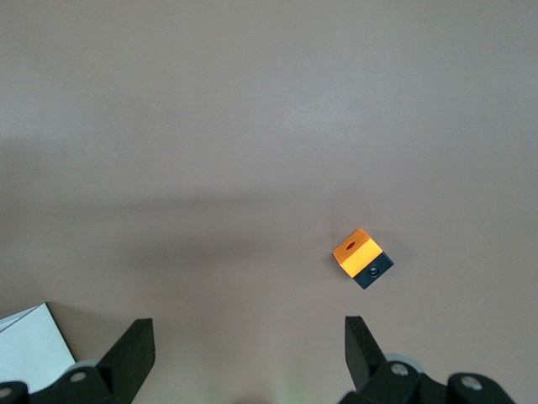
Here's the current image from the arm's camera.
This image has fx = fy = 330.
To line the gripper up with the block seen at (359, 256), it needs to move 16.5 centimetres to the right.
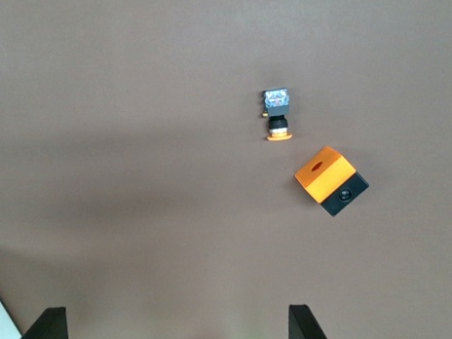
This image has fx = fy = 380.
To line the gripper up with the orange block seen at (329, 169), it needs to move 19.6 centimetres to the right.
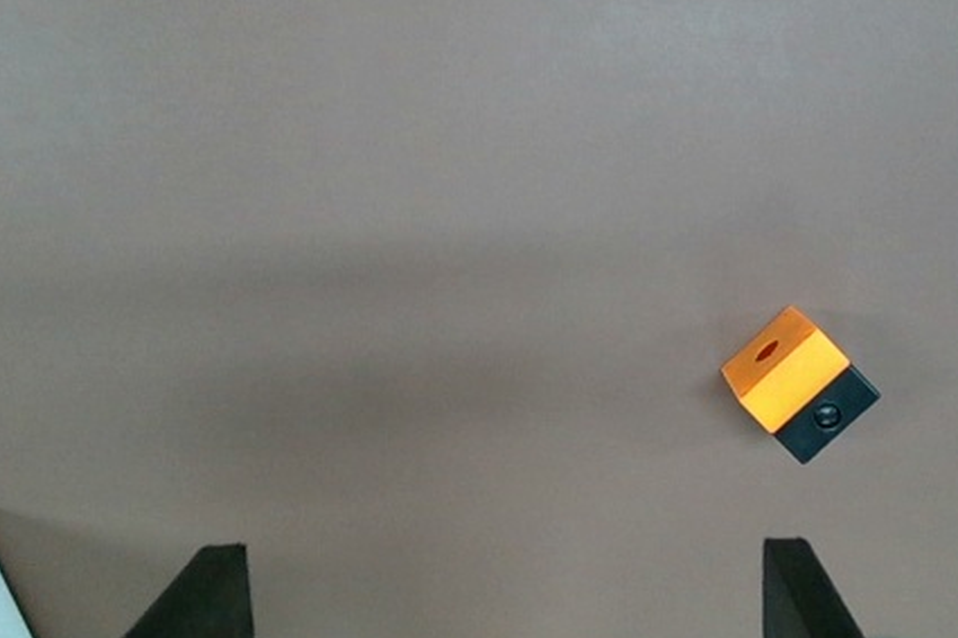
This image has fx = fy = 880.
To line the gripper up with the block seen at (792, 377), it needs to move 16.4 centimetres to the right.
